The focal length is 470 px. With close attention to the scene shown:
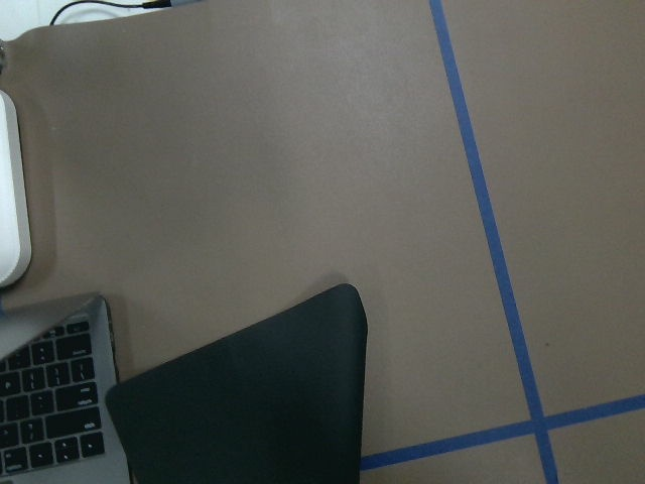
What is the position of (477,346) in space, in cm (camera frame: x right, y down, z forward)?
(11.9, 8.2, 35.8)

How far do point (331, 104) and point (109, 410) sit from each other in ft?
0.96

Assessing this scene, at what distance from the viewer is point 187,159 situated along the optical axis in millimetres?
379

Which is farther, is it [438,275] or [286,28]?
[286,28]

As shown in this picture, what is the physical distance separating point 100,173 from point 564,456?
423 mm

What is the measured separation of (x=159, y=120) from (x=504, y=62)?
0.29m

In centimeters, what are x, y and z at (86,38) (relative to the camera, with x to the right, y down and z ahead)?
(-20.0, -17.0, 39.1)

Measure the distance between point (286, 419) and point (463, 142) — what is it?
0.26m

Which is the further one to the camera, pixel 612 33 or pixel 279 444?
pixel 612 33

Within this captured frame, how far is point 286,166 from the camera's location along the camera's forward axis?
0.38 metres

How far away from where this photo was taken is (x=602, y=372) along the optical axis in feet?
1.16

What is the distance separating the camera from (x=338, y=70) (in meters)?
0.39

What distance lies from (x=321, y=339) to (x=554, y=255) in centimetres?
19.4

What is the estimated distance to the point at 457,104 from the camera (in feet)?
1.25

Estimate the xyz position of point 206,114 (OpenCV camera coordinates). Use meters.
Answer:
(-0.096, -0.104, 0.383)

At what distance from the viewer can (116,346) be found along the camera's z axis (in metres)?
0.36

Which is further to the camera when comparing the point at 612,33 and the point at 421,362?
the point at 612,33

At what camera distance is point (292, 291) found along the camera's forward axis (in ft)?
1.20

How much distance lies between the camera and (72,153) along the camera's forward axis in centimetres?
38.0

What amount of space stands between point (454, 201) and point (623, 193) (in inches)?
5.34

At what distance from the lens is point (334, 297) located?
0.35m
